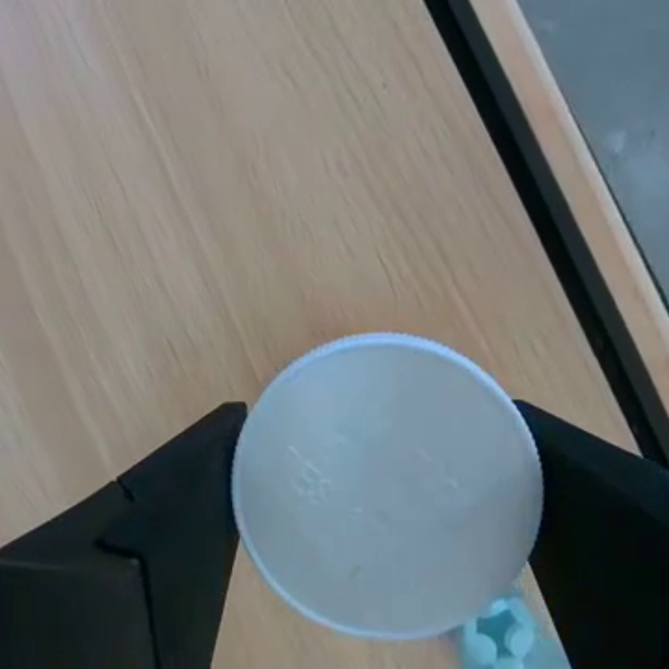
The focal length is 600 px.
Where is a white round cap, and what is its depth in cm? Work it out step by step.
Location: (387, 482)
Opposite edges: (233, 486), (541, 486)
Size in pixels = 541 - 233 = 308 px
Actual size ≈ 4.3 cm
Depth = focal length × actual size / size in pixels = 600 × 4.3 / 308 = 8.4 cm
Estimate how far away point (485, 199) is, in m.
0.16
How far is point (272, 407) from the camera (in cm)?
8.5
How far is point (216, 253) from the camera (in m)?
0.16
